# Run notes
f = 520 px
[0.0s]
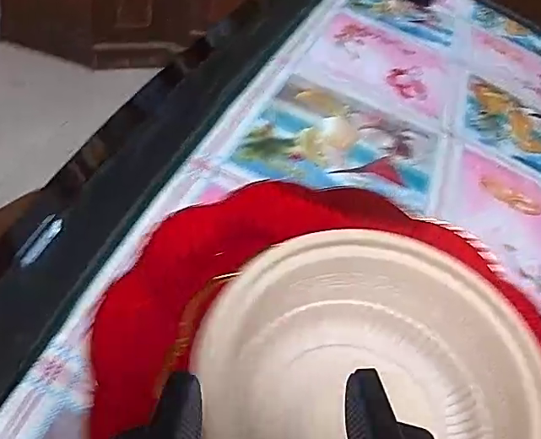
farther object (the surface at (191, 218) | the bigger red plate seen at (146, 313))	the surface at (191, 218)
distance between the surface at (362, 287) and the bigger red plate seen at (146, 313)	8.8cm
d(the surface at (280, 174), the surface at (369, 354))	13.7cm
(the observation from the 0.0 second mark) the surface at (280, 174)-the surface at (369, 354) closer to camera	the surface at (369, 354)
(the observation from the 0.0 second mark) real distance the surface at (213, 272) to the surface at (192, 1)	147.3cm
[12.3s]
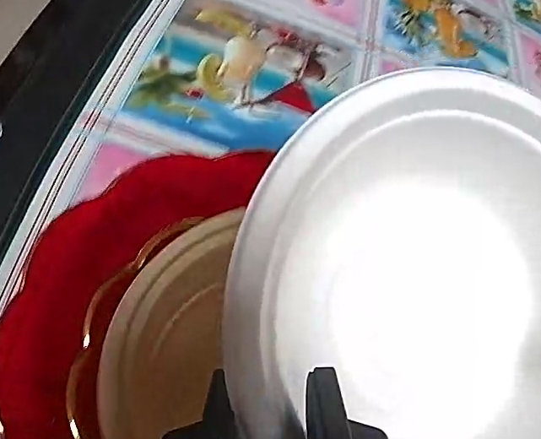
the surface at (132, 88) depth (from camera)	28.2cm
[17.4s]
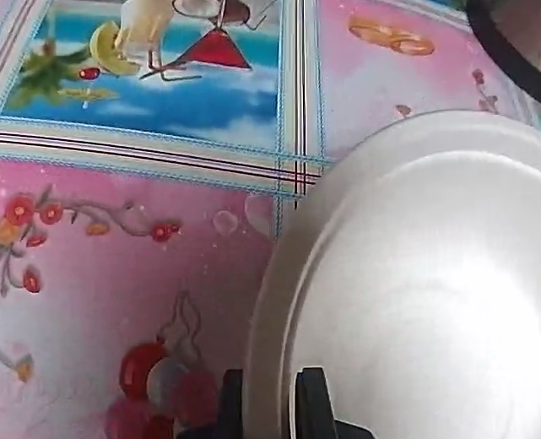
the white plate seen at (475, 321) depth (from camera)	16.4cm
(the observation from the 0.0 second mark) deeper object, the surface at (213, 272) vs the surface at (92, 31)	the surface at (92, 31)
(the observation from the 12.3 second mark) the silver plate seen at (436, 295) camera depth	15.6cm
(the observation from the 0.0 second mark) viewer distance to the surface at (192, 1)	149.4cm
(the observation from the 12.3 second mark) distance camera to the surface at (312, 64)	33.4cm
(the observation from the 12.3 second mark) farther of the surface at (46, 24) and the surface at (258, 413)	the surface at (46, 24)
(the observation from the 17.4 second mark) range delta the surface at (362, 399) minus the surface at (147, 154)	-5.6cm
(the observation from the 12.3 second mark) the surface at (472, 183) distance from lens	15.1cm
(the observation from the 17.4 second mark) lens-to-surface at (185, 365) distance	17.1cm
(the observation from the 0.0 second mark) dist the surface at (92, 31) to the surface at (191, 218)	149.2cm
